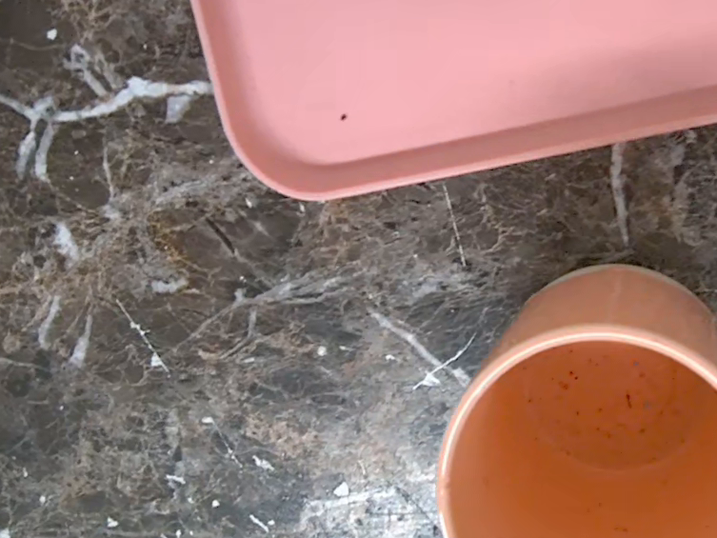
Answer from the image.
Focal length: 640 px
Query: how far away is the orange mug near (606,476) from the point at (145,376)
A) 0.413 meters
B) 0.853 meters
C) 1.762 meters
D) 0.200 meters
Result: D
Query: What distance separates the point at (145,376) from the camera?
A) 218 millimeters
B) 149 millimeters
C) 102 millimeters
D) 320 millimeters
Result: D
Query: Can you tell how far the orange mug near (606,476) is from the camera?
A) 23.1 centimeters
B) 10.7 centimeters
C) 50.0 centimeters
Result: A
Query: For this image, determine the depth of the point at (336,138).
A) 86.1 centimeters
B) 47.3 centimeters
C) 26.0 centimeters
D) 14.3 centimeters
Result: C
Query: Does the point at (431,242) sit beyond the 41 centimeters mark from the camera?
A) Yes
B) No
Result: B
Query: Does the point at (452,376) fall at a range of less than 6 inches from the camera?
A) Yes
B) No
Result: B
